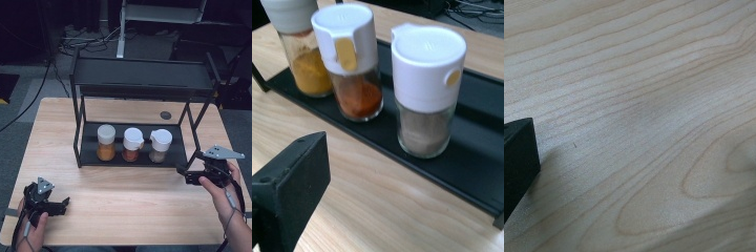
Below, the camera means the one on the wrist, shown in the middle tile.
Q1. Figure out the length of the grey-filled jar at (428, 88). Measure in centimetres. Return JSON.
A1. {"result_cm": 13.4}

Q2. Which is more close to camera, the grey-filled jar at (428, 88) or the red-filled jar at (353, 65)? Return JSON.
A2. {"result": "grey-filled jar"}

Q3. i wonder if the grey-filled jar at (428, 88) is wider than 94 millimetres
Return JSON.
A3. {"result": false}

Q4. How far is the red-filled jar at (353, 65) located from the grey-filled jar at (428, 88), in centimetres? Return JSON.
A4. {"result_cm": 8.2}

